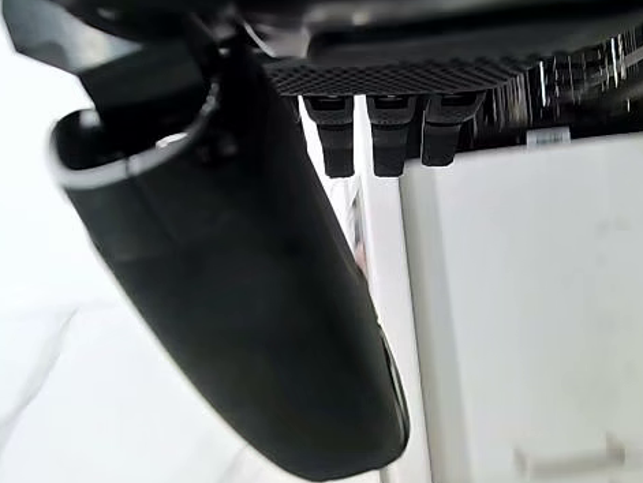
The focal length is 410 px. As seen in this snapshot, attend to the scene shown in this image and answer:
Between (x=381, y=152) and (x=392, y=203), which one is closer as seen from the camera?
(x=381, y=152)

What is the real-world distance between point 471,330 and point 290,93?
469 mm

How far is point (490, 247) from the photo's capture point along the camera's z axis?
1.602 ft

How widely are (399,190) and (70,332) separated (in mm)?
625

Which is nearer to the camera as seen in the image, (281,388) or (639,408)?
(281,388)

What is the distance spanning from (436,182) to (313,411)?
1.474 feet

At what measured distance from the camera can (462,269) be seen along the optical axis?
48.9cm

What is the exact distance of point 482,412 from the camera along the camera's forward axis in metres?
0.496

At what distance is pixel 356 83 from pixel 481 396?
0.507m

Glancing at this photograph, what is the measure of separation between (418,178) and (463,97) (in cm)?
38.0

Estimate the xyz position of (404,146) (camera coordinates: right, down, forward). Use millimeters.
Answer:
(33, -37, 157)

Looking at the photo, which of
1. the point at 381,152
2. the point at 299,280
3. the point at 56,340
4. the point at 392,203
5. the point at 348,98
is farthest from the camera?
the point at 56,340

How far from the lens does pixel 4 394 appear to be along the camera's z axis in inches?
29.94

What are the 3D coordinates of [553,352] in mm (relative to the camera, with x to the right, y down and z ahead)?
(287, 138, 492)

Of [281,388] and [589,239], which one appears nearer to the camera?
[281,388]

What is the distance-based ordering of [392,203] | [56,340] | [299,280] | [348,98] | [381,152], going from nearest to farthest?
[299,280]
[348,98]
[381,152]
[392,203]
[56,340]

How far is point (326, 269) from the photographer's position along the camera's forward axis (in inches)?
2.41

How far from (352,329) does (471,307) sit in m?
0.464

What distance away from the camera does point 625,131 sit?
1.578 ft

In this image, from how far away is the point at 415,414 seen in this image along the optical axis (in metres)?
0.473

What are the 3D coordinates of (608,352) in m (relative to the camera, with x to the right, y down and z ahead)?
(0.358, 0.140, 0.491)

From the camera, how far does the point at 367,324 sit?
0.072 metres

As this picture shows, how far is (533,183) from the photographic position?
0.487 meters
